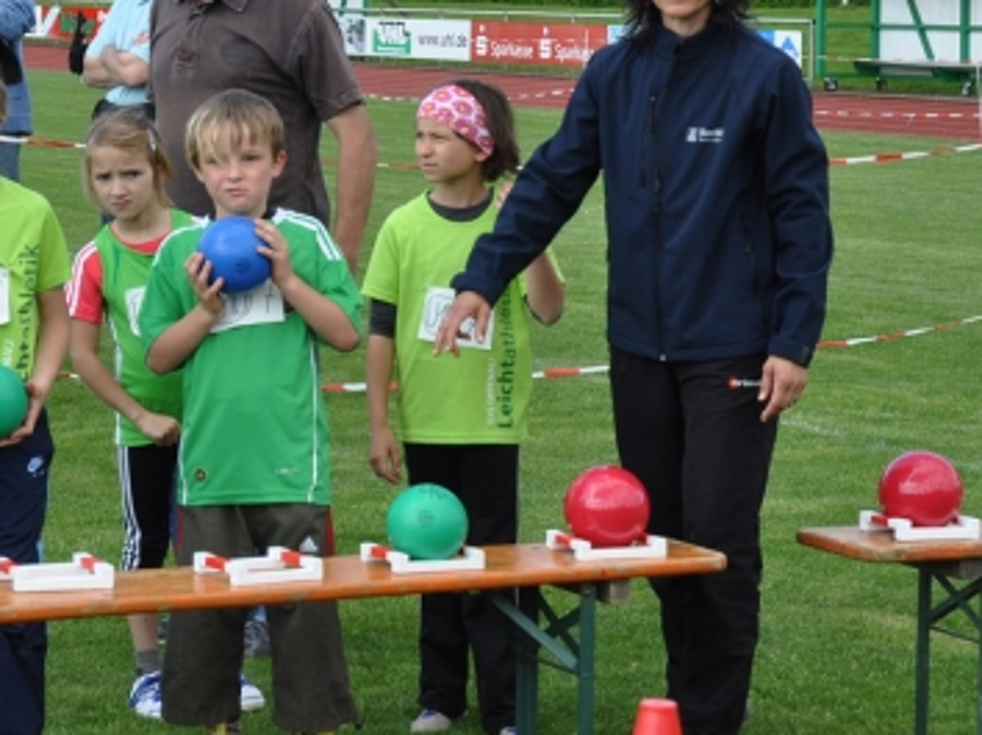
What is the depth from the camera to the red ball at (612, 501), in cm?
562.9
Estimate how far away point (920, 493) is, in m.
5.984
